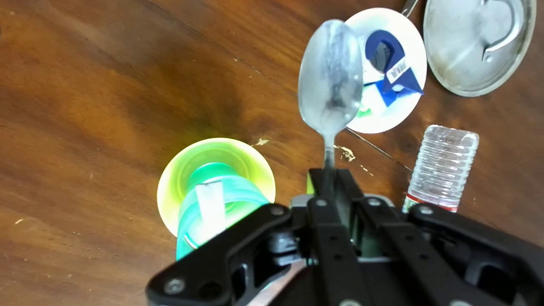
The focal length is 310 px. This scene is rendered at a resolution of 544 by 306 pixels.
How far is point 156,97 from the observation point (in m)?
0.326

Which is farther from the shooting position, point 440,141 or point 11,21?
point 440,141

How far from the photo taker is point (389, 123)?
38.1 centimetres

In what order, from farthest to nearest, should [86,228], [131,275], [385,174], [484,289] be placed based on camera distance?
1. [385,174]
2. [131,275]
3. [86,228]
4. [484,289]

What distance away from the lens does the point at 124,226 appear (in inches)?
13.64

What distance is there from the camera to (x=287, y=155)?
387mm

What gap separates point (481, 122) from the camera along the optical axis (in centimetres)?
47.5

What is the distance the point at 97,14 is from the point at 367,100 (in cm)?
28.8

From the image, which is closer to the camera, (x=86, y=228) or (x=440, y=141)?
(x=86, y=228)

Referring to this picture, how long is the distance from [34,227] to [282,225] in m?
0.325

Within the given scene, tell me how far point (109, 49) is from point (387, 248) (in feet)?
1.026

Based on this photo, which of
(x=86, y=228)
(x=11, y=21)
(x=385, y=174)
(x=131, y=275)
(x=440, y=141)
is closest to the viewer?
(x=11, y=21)

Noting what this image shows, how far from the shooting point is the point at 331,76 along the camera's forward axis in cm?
16.2

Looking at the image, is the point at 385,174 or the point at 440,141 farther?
the point at 385,174

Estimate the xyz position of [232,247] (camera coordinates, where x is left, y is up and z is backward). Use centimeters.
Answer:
(1.3, -2.9, -9.8)

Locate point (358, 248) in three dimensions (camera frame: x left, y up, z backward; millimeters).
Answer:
(-34, -38, -128)

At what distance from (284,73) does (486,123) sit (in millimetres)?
338

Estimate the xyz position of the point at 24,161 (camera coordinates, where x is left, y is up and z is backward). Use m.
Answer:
(0.242, -0.006, -0.303)

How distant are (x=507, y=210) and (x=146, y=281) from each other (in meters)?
0.585

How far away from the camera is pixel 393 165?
0.442 m

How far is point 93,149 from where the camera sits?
0.319m

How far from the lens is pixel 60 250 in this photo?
332 mm
